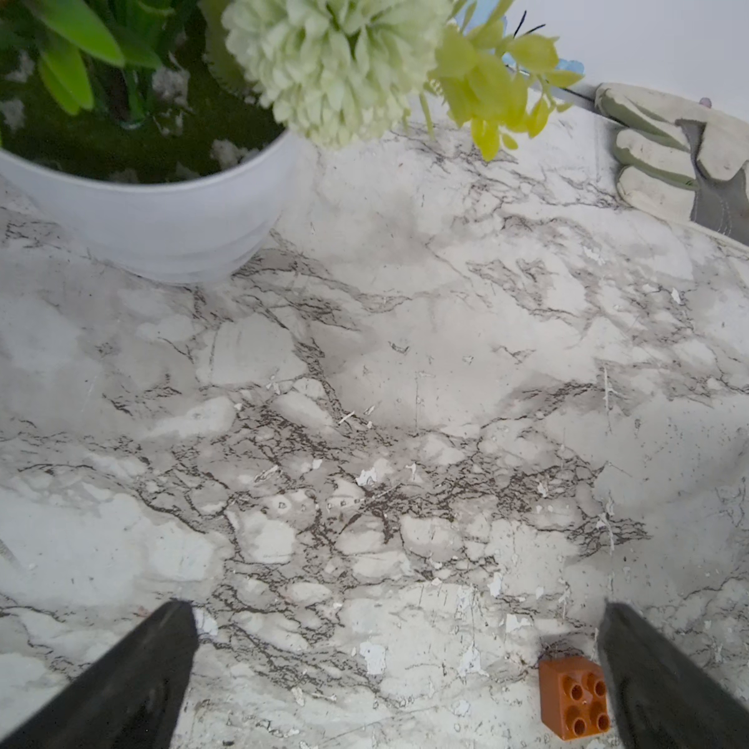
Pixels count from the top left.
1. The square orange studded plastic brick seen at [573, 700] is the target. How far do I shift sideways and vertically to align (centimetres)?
right: 10.3 centimetres, down: 16.7 centimetres
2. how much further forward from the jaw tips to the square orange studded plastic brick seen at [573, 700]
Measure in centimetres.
around 7.2 centimetres
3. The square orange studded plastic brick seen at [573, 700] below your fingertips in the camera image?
yes
